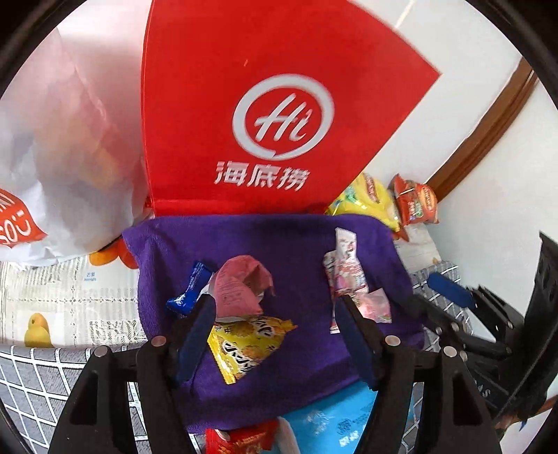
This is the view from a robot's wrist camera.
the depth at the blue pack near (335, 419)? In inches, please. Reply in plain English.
The estimated depth of the blue pack near (335, 419) from the camera is 5.2 in.

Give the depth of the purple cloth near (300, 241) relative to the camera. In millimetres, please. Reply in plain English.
The distance from the camera to the purple cloth near (300, 241) is 280 mm.

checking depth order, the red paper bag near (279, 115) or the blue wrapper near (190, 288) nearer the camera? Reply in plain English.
Comparing the red paper bag near (279, 115) with the blue wrapper near (190, 288), the nearer to the camera is the red paper bag.

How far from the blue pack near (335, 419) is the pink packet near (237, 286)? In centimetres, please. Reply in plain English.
From the pink packet near (237, 286) to the blue pack near (335, 419) it is 14.6 cm.

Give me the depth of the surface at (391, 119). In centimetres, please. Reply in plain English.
The camera sees the surface at (391, 119) at a depth of 15.8 cm.

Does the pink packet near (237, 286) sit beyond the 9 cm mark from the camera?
Yes

